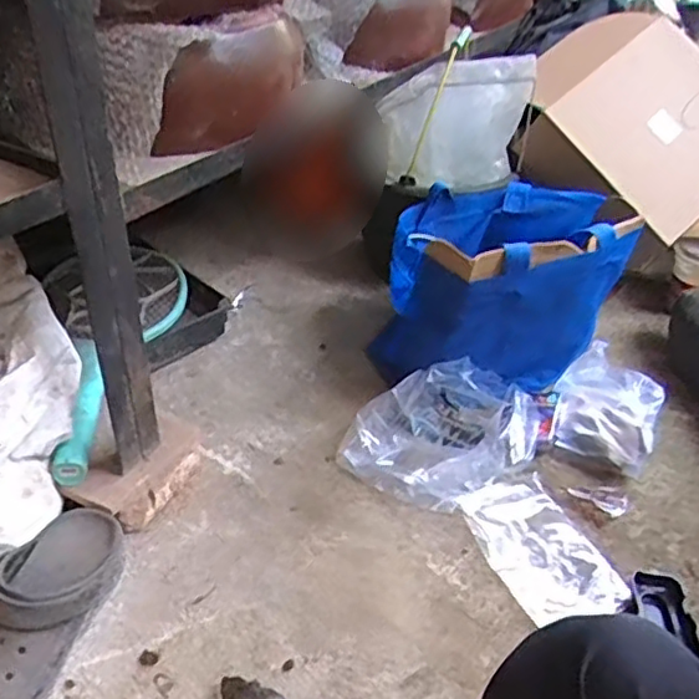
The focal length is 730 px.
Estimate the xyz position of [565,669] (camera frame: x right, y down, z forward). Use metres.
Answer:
(0.130, 0.193, 0.441)

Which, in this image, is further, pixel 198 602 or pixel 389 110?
pixel 389 110

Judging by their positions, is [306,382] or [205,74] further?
[306,382]

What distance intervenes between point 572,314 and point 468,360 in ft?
0.452

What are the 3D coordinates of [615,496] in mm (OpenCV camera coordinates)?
(303, 168, 837)

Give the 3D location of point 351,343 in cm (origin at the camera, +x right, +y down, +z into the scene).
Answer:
(0.3, -0.8, 107.2)

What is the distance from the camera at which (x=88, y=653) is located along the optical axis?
2.217ft

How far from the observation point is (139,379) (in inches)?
29.28

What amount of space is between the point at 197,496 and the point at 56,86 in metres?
0.460

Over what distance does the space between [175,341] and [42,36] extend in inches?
20.57

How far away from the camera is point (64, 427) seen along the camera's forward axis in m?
0.740

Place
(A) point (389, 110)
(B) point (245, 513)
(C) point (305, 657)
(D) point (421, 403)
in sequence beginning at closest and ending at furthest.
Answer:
1. (C) point (305, 657)
2. (B) point (245, 513)
3. (D) point (421, 403)
4. (A) point (389, 110)

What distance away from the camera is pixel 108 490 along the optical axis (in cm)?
76.8

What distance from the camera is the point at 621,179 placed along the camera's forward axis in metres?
1.543

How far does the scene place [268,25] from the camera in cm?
79.3

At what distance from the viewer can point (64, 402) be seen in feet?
2.405

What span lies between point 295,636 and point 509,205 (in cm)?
62.4

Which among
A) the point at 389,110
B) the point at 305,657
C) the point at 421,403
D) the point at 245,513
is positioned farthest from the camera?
the point at 389,110

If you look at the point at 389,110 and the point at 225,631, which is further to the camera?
the point at 389,110

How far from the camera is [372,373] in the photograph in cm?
100.6

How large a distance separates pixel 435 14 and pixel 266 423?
65.6 centimetres

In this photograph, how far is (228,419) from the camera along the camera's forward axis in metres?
0.937

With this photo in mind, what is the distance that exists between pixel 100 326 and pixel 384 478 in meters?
0.370
